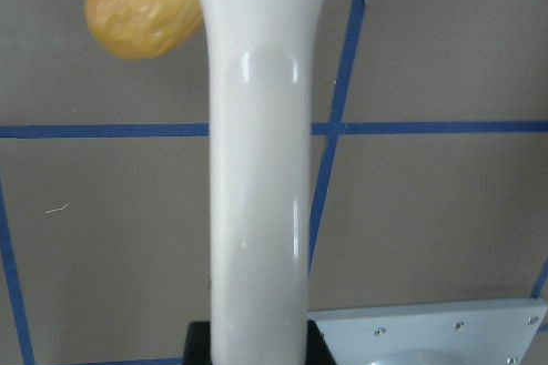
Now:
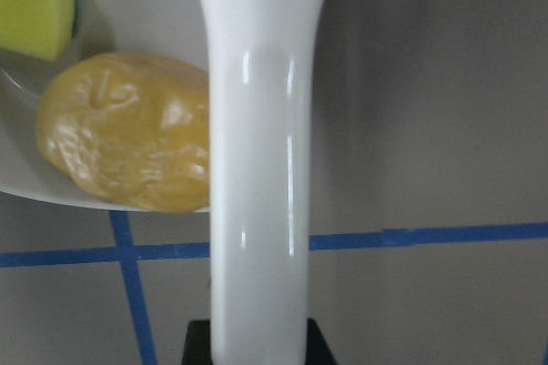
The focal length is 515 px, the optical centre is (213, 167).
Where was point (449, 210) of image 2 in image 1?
out of view
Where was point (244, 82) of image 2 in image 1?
moved
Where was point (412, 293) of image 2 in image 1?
out of view
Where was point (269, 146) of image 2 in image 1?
moved
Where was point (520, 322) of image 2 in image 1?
out of view
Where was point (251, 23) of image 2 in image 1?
moved
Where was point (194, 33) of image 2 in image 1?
out of view
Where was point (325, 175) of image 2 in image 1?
out of view
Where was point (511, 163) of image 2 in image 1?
out of view
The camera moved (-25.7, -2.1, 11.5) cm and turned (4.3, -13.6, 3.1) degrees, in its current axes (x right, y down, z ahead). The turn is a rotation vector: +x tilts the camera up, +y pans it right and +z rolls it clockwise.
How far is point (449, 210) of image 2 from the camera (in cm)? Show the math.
In image 1: out of view, so can't triangulate
Depth ≈ 25.8 cm
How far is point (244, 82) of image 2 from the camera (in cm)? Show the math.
In image 1: it moved, so can't triangulate
Depth ≈ 12.1 cm
